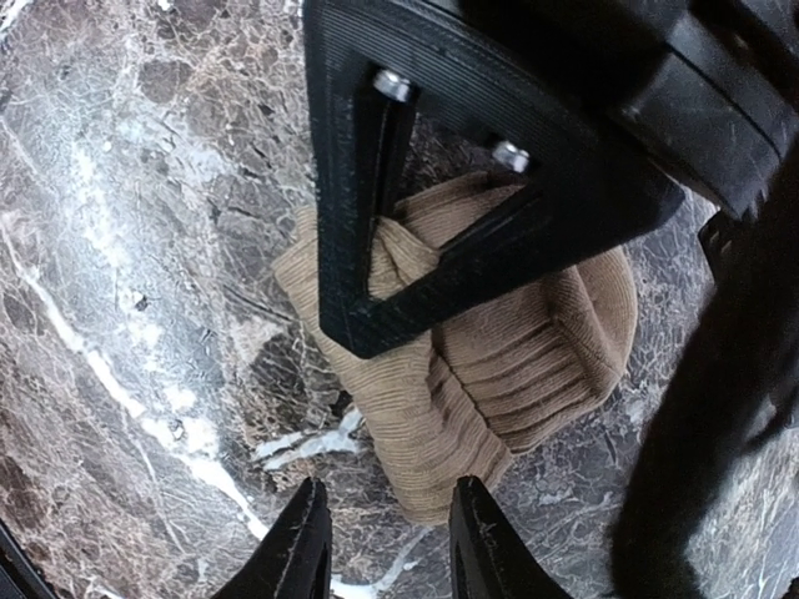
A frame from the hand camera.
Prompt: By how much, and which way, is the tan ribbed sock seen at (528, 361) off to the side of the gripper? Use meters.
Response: Roughly 0.042 m right.

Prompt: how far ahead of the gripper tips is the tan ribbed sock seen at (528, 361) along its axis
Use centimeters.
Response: 4.2 cm ahead.

